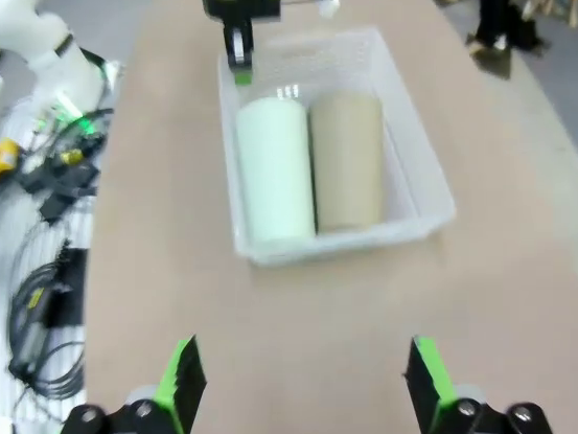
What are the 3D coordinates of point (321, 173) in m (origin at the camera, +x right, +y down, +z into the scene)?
(0.032, -0.044, 0.378)

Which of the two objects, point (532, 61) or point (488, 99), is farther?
point (532, 61)

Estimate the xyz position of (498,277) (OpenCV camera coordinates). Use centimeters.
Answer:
(23.1, 6.5, 37.3)

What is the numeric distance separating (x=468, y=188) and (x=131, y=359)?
441mm

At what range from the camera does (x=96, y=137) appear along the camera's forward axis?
706 mm

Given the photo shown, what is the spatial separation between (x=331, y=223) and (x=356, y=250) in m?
0.063

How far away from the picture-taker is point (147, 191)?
47.2cm

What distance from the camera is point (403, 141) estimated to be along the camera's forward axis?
435 millimetres

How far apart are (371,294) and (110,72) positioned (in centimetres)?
79.1

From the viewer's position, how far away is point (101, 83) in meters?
0.764

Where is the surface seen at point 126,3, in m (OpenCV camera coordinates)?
(-1.190, -1.566, 2.302)

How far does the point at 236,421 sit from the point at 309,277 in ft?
0.552

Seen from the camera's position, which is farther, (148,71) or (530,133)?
(530,133)

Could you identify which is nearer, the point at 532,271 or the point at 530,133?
the point at 532,271

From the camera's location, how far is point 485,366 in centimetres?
33.1

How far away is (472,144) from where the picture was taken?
0.457 metres

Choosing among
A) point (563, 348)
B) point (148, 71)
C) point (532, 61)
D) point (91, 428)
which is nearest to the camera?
point (91, 428)

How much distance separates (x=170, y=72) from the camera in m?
0.580

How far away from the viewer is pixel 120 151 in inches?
20.13

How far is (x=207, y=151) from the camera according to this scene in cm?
49.2

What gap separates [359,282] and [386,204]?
10.0 cm

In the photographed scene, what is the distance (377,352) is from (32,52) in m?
0.773

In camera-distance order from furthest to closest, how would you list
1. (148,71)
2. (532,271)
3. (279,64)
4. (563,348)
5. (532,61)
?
(532,61) → (148,71) → (279,64) → (532,271) → (563,348)
